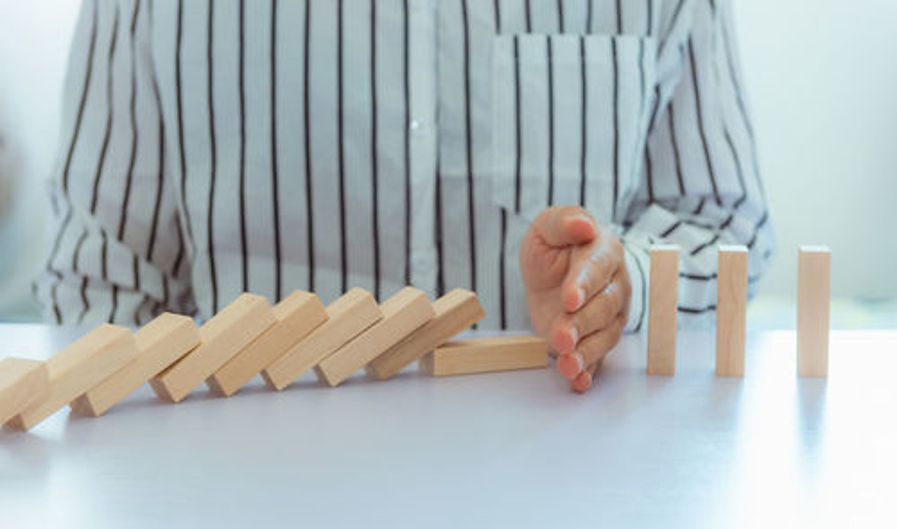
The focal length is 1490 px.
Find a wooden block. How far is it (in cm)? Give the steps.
Location: (79, 370)
Edge pixels: (15, 427), (128, 330)
Span in the image = √((128 − 15)² + (427 − 330)²) = 149 px
Real span ≈ 7.0 cm
Depth = focal length × real span / span in the image = 1490 × 7.0 / 149 = 70.0 cm
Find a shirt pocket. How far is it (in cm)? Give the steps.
Location: (569, 121)
Edge pixels: (533, 217), (592, 34)
Span in the image = √((592 − 533)² + (217 − 34)²) = 192 px
Real span ≈ 14.5 cm
Depth = focal length × real span / span in the image = 1490 × 14.5 / 192 = 112.5 cm
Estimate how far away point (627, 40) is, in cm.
112.9
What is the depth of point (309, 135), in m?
1.11
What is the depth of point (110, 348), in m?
0.71
